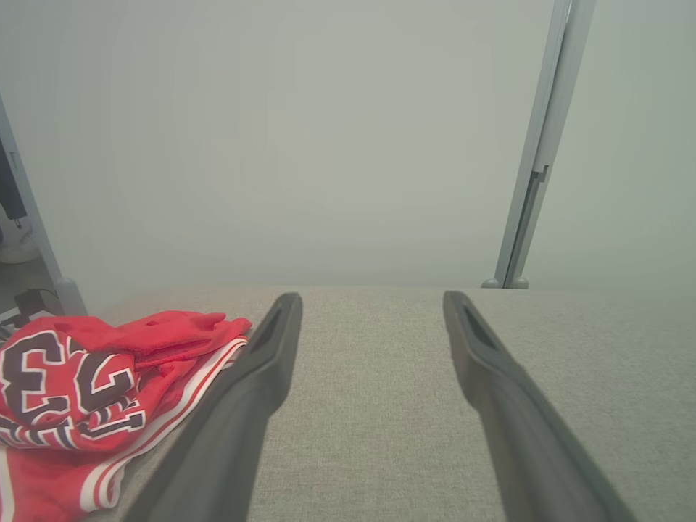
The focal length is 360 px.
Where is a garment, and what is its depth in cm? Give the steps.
Location: (77, 396)
Edge pixels: (3, 346), (134, 455)
Apparent span = √((134 - 3)² + (455 - 346)²) = 170 px
True span ≈ 12.3 cm
Depth = focal length × true span / apparent span = 360 × 12.3 / 170 = 26.0 cm
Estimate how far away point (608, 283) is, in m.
0.863
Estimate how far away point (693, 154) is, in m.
0.723
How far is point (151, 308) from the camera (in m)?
0.457
